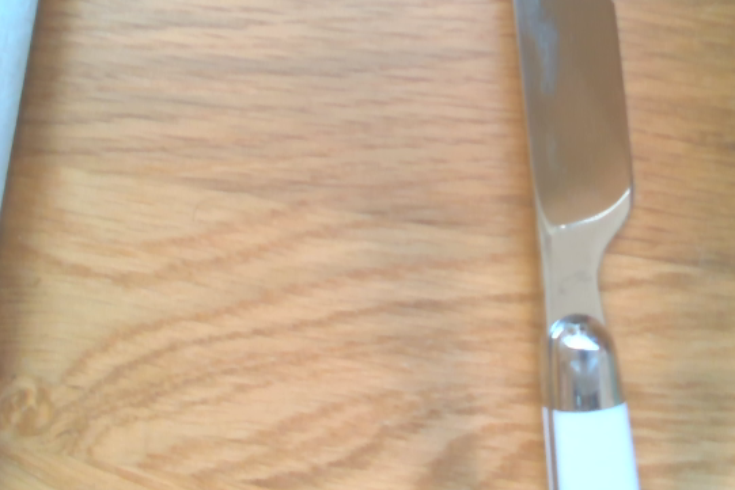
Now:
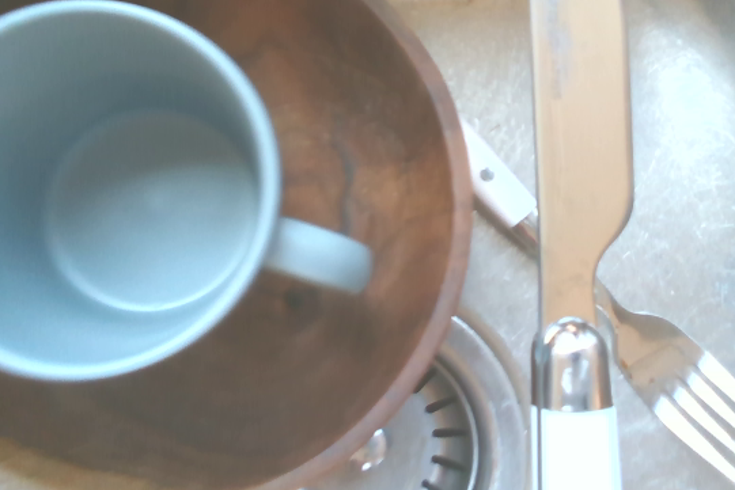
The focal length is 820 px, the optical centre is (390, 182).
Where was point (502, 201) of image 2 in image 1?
out of view
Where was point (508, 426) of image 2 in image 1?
out of view
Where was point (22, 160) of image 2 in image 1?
out of view
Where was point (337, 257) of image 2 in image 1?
out of view
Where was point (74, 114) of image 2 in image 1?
out of view
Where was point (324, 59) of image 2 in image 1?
out of view
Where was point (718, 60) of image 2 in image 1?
out of view
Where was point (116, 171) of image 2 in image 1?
out of view
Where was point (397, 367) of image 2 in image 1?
out of view
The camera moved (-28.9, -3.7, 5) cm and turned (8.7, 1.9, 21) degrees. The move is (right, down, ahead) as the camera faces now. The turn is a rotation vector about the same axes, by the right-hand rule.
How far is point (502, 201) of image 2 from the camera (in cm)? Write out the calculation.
Match in image 1: out of view, so can't triangulate
Depth by eye ≈ 28.7 cm
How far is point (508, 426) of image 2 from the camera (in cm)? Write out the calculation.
Match in image 1: out of view, so can't triangulate
Depth by eye ≈ 28.5 cm
